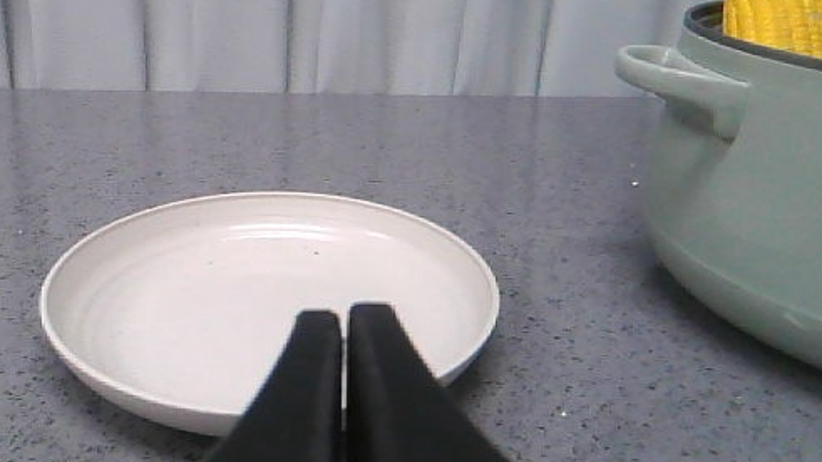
To reach the pot at (770, 181), the hand has to go right.
In the pointing direction, the distance still to close between the jaws and the pot at (770, 181) is 20.1 cm.
Relative to my fingers, the white plate at (171, 307) is on my left.
Distance from the claw tips to the corn at (770, 4) is estimated at 36.5 cm.
Measured from the camera, the white plate at (171, 307) is 38.1 cm away.
